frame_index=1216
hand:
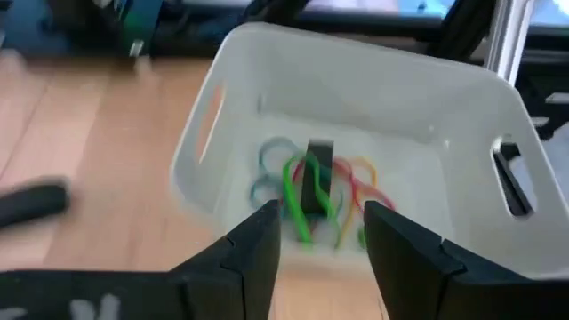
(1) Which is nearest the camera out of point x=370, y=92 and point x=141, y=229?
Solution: point x=141, y=229
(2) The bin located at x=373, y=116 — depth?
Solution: approx. 24.4 centimeters
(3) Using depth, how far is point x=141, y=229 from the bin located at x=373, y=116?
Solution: approx. 19.8 centimeters
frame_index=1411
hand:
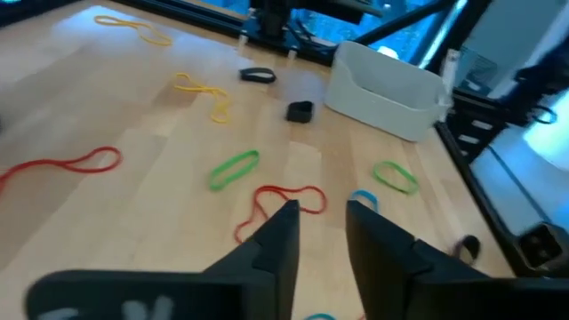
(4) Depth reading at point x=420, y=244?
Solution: approx. 7.0 centimeters
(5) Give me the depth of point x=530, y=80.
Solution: approx. 64.8 centimeters
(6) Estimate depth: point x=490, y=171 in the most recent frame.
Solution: approx. 221.6 centimeters
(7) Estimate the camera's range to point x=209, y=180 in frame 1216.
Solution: approx. 18.8 centimeters
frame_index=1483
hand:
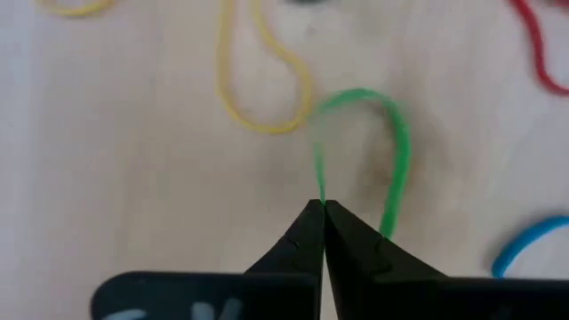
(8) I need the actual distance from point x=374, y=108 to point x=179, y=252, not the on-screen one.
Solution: approx. 10.8 centimeters
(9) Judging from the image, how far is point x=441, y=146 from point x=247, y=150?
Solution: approx. 8.1 centimeters
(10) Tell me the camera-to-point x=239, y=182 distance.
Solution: approx. 12.5 centimeters
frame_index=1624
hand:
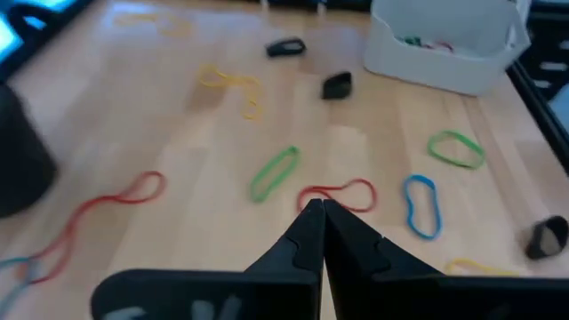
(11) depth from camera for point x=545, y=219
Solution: approx. 29.6 centimeters
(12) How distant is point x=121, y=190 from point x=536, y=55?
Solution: approx. 75.3 centimeters
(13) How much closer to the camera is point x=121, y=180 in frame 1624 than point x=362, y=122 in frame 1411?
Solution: 18.7 centimeters
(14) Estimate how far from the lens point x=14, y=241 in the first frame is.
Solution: approx. 18.0 centimeters
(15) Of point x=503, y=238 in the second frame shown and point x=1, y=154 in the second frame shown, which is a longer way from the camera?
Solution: point x=503, y=238 in the second frame shown
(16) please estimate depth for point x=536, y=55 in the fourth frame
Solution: approx. 56.1 centimeters
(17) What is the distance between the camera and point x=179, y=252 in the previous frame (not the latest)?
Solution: approx. 13.2 centimeters
